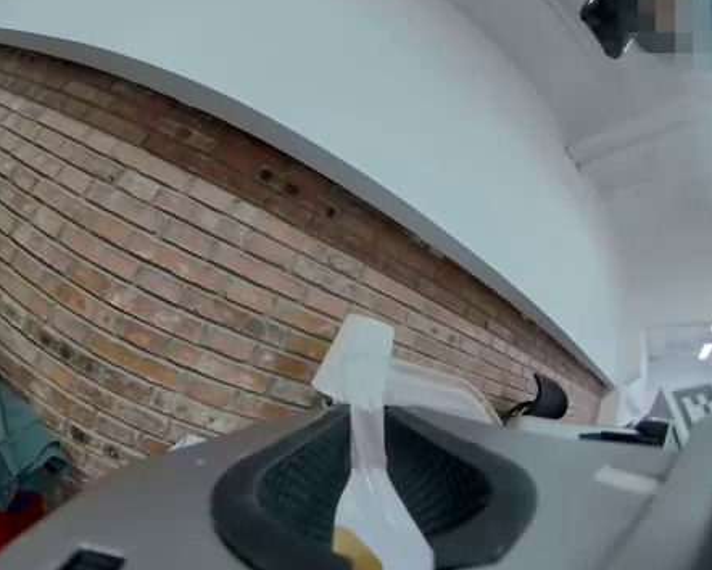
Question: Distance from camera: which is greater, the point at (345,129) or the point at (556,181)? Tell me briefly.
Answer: The point at (556,181), I'd say.

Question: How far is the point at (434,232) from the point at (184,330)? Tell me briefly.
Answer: 66.5 centimetres

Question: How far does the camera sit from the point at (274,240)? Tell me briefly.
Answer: Maybe 56.9 centimetres.

